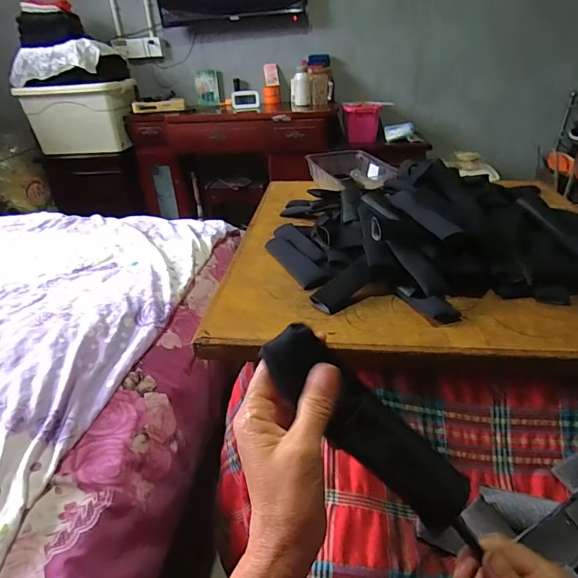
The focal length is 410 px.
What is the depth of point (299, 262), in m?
0.724
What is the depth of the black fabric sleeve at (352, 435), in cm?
27.8
